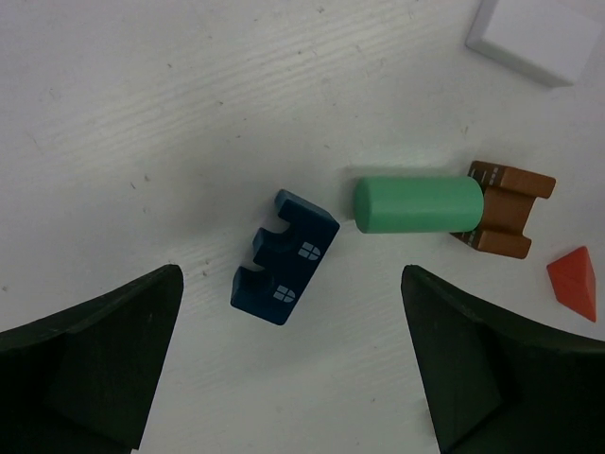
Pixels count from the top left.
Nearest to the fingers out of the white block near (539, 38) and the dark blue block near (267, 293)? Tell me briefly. The dark blue block.
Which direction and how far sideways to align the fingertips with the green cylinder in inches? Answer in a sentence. It's 1.9 inches right.
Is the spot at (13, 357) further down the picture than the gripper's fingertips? Yes.
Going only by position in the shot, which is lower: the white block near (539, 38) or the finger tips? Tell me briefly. In the shot, the finger tips appear lower than the white block near (539, 38).
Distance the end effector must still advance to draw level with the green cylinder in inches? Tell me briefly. Looks like 1.8 inches.
